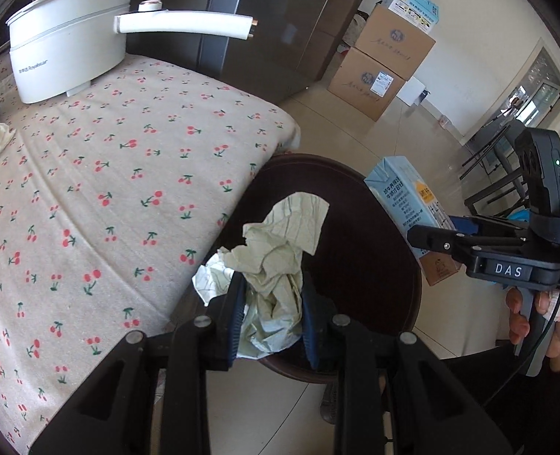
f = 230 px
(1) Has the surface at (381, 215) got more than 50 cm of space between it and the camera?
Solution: No
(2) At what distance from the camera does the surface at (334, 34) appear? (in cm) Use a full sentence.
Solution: The z-distance from the camera to the surface at (334, 34) is 68 cm.
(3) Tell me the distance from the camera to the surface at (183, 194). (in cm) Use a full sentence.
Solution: The distance between the lens and the surface at (183, 194) is 16 cm.
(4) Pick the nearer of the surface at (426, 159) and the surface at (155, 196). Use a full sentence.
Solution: In the depth comparison of the surface at (426, 159) and the surface at (155, 196), the closer one is the surface at (155, 196).
